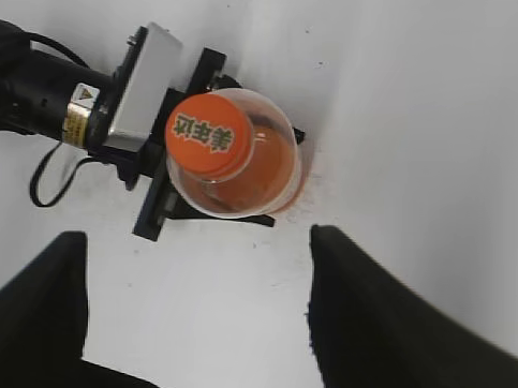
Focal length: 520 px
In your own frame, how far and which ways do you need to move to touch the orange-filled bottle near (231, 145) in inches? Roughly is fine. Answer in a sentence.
To land the fingertips on the orange-filled bottle near (231, 145), translate the gripper 0 in right, 0 in up and 3 in forward.
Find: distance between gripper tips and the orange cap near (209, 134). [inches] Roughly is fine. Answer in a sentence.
Measured from the fingertips, the orange cap near (209, 134) is 3 in away.
